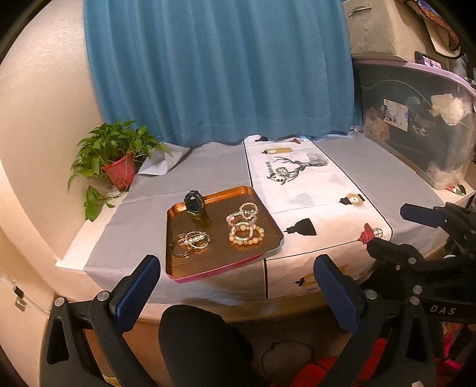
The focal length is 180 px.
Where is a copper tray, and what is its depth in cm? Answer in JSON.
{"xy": [217, 255], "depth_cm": 36.8}
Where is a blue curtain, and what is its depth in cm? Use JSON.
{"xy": [220, 71], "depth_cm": 62.8}
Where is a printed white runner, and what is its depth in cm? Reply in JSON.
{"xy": [300, 190], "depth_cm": 49.8}
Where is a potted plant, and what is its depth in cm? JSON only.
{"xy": [117, 162], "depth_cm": 59.5}
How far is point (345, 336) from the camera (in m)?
0.512
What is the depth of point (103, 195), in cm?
68.1
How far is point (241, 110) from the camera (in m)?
0.776
